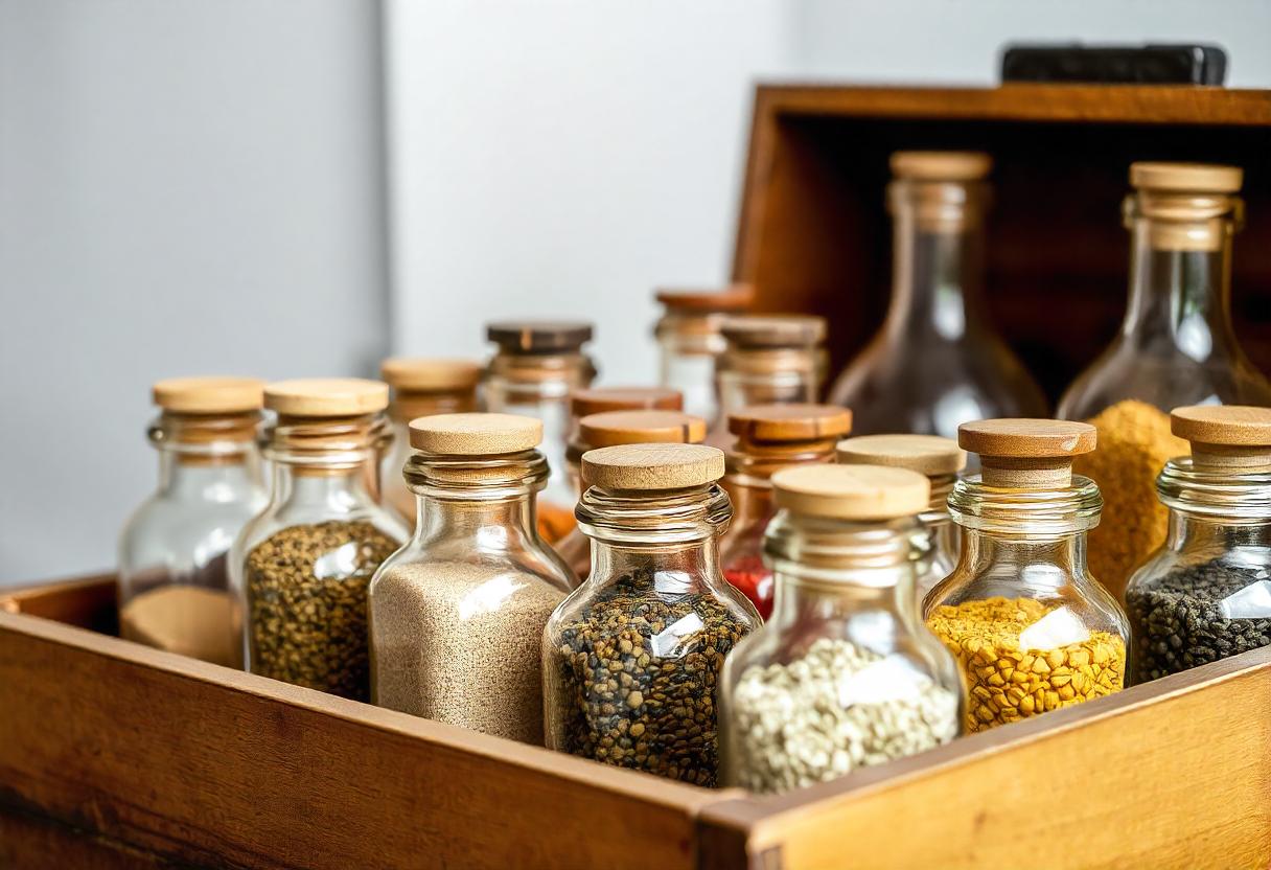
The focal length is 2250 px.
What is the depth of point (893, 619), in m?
0.612
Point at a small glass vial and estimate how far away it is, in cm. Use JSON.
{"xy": [645, 615], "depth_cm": 65.2}
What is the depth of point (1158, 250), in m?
0.822
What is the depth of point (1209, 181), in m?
0.797
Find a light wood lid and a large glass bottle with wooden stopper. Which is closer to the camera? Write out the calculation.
Light wood lid: at (852, 491), depth ≈ 59.0 cm
Large glass bottle with wooden stopper: at (1025, 577), depth ≈ 67.2 cm
Comparison: 59.0 < 67.2
Closer: light wood lid
